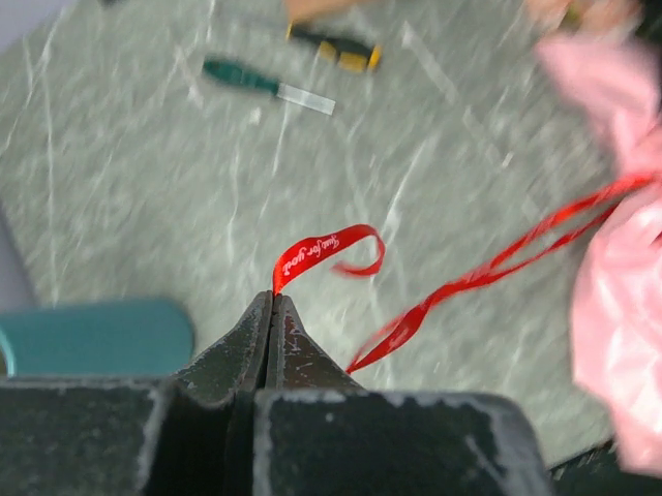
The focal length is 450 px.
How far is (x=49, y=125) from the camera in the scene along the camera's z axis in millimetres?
513

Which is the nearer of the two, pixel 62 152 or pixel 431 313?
pixel 431 313

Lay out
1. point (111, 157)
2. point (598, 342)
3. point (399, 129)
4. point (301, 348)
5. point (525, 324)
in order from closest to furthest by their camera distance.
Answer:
point (301, 348)
point (598, 342)
point (525, 324)
point (399, 129)
point (111, 157)

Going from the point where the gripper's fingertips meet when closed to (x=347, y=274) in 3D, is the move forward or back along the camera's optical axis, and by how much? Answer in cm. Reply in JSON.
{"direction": "forward", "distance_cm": 29.8}

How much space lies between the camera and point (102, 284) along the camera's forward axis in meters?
0.479

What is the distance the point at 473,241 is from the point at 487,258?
2.1 cm

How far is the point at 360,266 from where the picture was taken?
44.6 cm

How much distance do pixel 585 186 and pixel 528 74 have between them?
12.1cm

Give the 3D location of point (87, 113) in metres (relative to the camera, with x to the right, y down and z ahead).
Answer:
(-0.290, -0.161, 0.508)

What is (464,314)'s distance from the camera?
1.404ft

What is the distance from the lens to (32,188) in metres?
0.506

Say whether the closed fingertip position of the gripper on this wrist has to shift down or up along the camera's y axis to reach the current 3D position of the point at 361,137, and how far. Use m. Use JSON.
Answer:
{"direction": "up", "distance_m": 0.131}

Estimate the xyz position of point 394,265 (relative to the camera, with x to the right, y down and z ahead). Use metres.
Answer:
(0.061, 0.017, 0.442)

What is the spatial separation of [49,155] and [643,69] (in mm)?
608

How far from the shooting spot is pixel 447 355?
1.396 feet

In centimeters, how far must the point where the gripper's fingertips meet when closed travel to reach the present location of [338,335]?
30.0

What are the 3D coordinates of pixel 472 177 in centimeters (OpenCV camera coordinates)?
(13.5, -6.8, 44.2)

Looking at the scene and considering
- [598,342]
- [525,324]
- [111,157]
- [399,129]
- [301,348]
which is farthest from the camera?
[111,157]

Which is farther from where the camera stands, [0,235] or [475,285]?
[0,235]

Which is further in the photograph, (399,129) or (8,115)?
(8,115)

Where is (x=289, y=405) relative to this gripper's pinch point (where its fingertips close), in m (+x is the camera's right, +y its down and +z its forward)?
(0.015, -0.007, -0.115)

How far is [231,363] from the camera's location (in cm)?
8.6

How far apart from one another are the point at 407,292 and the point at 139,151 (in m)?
0.334

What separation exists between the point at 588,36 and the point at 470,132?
0.385ft

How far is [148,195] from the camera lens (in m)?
0.484

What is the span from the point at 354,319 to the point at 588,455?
231mm

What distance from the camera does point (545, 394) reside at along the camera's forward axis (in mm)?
411
